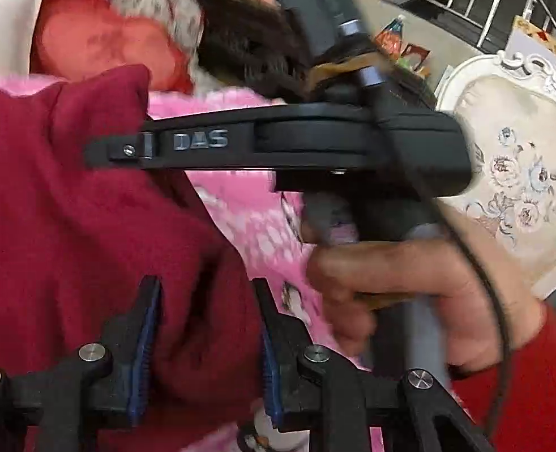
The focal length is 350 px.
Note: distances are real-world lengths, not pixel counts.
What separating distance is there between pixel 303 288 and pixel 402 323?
169 mm

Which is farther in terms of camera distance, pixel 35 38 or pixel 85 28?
pixel 85 28

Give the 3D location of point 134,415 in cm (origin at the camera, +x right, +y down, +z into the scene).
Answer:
(-2.8, 4.1, 6.2)

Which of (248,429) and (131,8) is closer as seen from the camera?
(248,429)

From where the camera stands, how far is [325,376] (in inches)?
2.83

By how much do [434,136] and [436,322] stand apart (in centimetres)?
7.6

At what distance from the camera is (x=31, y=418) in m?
0.054

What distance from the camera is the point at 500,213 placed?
0.635m

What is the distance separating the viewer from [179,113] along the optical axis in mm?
412

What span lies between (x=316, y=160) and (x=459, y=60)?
6.073ft

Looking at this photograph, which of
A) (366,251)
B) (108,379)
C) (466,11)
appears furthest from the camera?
(466,11)

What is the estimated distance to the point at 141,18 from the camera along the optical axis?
2.383 ft

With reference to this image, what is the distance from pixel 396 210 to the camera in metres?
0.135

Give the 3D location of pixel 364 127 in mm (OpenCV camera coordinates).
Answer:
(29, -31, 109)

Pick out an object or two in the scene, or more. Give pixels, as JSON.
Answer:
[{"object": "dark red fleece garment", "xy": [11, 244]}, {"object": "ornate white chair", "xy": [537, 182]}]

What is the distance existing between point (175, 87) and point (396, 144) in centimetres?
76.1

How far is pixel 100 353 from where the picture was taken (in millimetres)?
69

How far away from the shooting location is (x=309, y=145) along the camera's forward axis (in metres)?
0.105
